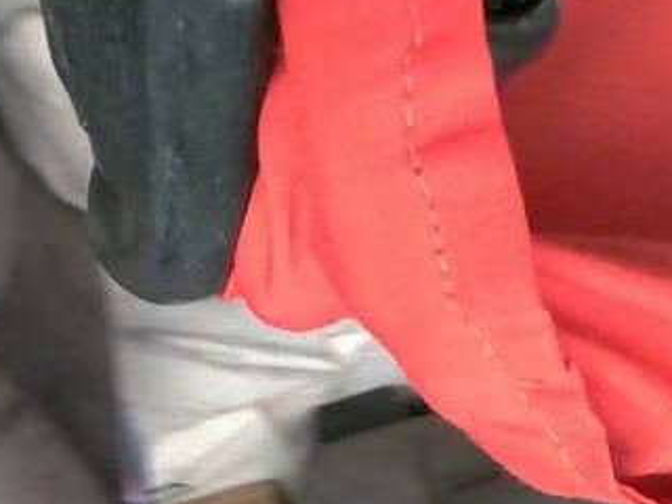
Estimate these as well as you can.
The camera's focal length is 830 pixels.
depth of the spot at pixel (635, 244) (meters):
0.08
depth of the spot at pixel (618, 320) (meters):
0.08
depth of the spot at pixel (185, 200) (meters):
0.07
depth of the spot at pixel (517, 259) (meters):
0.06
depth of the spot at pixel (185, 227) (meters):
0.07
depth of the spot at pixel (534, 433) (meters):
0.07
